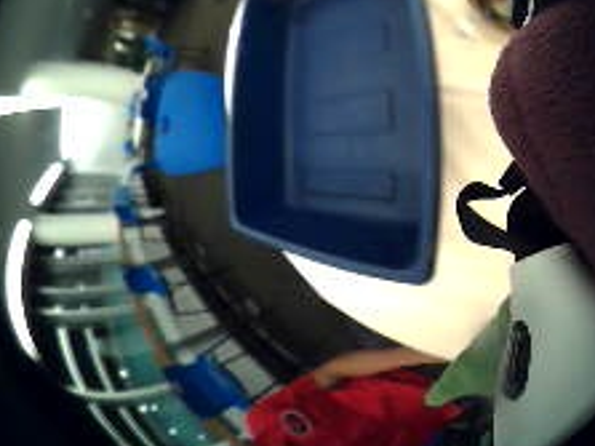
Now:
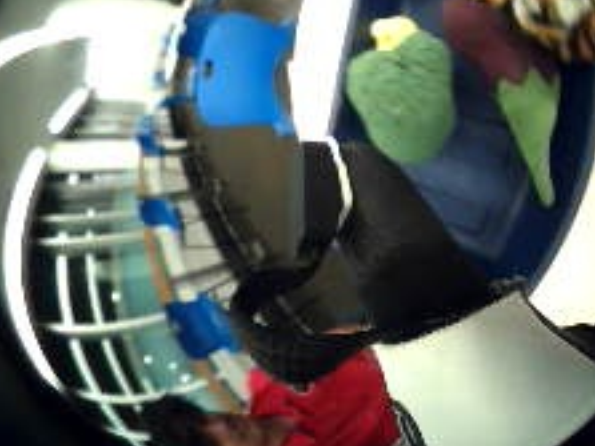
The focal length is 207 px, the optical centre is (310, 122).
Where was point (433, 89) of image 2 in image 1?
moved
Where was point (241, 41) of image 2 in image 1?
[191, 94]
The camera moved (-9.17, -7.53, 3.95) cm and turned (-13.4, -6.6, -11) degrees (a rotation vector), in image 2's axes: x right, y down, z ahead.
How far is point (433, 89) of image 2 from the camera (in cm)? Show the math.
Match in image 1: it moved, so can't triangulate
Depth: about 14.1 cm
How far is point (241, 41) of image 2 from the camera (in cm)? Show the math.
Match in image 1: (191, 94)
Lens distortion: too large to triangulate
Depth: about 73.5 cm
